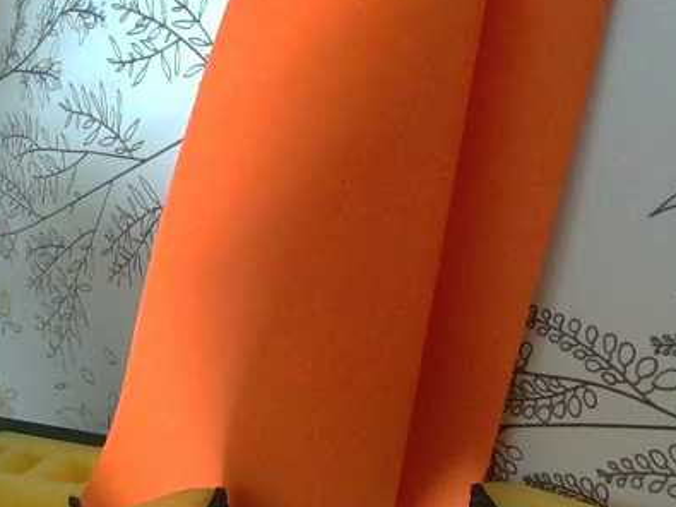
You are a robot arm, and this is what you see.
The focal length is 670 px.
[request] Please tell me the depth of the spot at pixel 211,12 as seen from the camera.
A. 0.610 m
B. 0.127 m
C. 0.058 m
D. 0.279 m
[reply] B
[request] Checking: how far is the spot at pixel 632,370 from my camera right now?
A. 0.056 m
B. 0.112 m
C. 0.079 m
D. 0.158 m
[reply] C
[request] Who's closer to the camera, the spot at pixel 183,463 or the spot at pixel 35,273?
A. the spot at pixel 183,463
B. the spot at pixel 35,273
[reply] A
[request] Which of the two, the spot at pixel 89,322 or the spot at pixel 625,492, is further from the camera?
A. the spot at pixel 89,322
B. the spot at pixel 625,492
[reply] A
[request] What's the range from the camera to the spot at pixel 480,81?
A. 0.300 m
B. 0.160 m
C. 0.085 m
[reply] C
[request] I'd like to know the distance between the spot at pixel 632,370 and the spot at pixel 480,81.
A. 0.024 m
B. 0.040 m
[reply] B
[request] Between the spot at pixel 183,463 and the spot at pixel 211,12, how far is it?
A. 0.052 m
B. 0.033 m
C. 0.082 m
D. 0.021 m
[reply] C
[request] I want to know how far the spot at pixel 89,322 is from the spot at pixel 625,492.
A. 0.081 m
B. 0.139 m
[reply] B
